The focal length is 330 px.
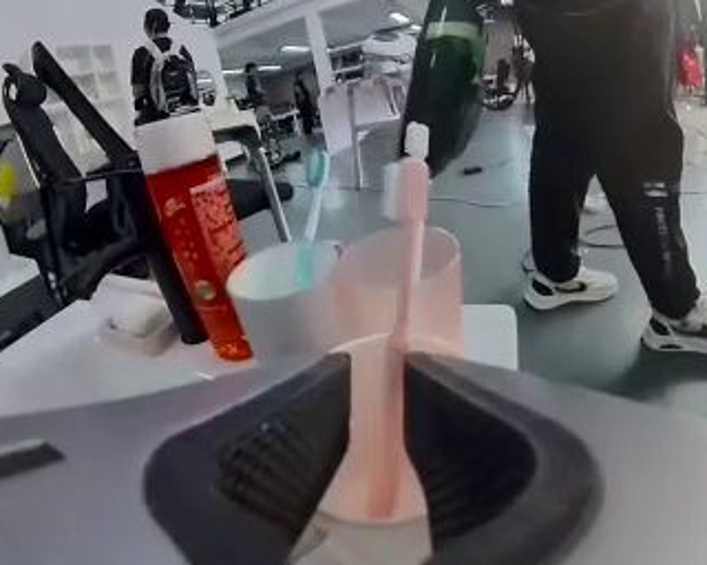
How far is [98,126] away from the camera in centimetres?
61.8

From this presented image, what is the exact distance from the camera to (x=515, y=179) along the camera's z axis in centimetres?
179.4

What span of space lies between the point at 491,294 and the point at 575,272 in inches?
10.71

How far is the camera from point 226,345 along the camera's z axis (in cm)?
30.3

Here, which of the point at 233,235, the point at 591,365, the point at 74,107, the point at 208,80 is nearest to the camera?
the point at 233,235

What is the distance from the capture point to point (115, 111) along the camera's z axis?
2.836m

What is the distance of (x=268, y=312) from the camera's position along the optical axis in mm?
215

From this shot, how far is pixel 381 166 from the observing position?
8.818 feet

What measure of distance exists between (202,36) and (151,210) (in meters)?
5.463

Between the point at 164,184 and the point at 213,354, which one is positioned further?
the point at 213,354

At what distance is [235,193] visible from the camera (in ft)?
3.353

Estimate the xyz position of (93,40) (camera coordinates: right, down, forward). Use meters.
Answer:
(-2.860, -2.336, 2.415)

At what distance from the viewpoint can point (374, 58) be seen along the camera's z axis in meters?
1.716

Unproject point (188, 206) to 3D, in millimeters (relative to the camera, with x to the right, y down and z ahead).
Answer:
(-123, -51, 230)

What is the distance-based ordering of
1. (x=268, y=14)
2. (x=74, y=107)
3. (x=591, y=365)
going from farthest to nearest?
(x=268, y=14)
(x=591, y=365)
(x=74, y=107)

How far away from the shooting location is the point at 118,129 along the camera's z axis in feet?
9.507

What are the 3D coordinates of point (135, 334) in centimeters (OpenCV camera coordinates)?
(-23.9, 6.7, 34.6)

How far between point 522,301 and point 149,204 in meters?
1.002

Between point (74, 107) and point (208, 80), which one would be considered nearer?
point (74, 107)

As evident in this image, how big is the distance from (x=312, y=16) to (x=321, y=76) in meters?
1.143

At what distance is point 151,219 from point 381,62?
187.7 centimetres

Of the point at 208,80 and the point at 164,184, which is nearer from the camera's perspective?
the point at 164,184

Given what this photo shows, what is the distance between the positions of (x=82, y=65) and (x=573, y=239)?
424.1cm
